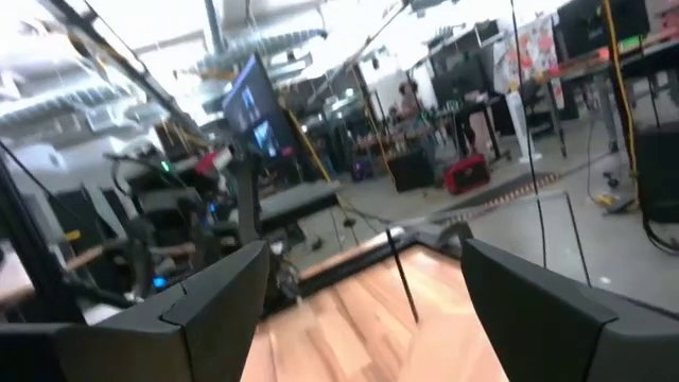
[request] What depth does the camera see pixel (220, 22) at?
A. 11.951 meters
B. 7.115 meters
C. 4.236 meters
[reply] C
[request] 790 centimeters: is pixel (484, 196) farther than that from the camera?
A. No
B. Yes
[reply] A
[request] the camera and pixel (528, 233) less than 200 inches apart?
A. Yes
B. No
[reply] A
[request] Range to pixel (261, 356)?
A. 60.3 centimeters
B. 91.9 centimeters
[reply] A
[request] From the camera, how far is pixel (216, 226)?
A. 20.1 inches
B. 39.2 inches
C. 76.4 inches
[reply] A
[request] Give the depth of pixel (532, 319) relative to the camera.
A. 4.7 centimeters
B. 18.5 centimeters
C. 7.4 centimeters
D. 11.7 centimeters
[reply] C
